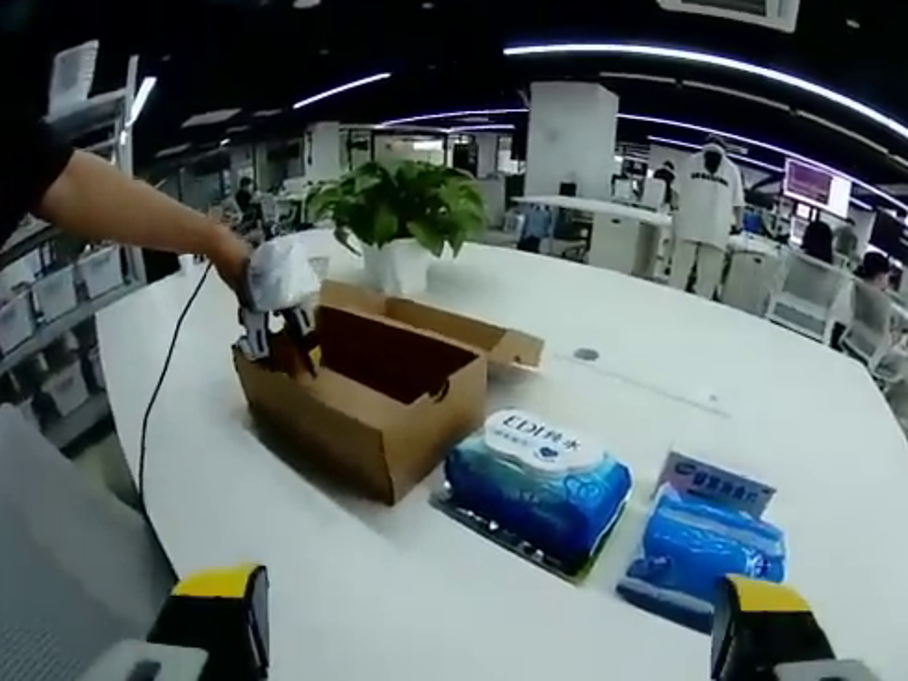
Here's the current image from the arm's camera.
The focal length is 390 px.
> Relative to the potted plant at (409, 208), does the blue tissue pack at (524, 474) belong to the foreground or the background of the shot?
The foreground.
> A robot ignoring depth compares the image sizes of the potted plant and the blue tissue pack. Would it underestimate or overestimate the true size of the potted plant relative to the blue tissue pack?
Underestimate.
> Treating the picture as a map oriented with south at the top, which is further south: the potted plant or the blue tissue pack?
The potted plant.
> Once the picture is rotated 180 degrees, which would have the larger top-origin y pixel value, the potted plant or the blue tissue pack?
The potted plant.
